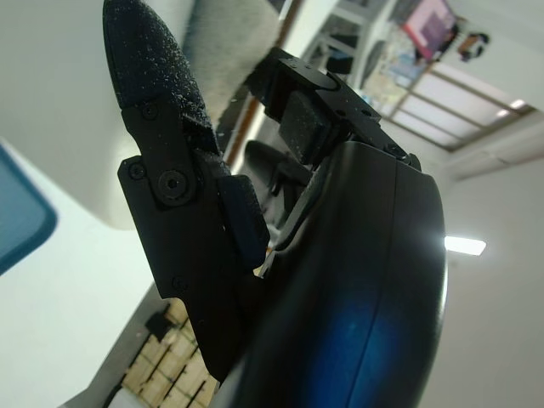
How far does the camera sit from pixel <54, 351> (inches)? 16.6
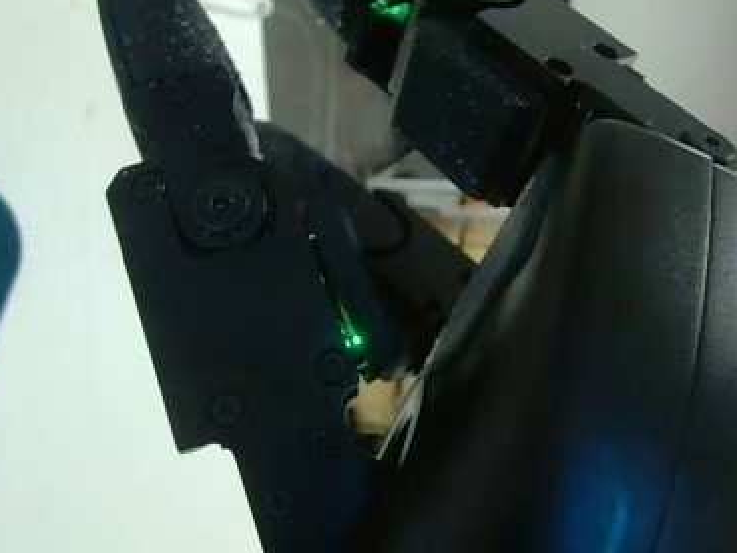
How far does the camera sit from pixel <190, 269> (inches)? 3.0
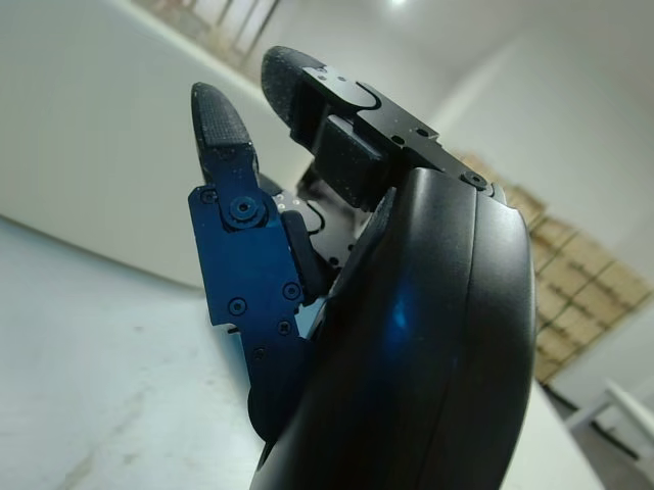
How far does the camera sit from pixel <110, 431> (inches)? 5.7
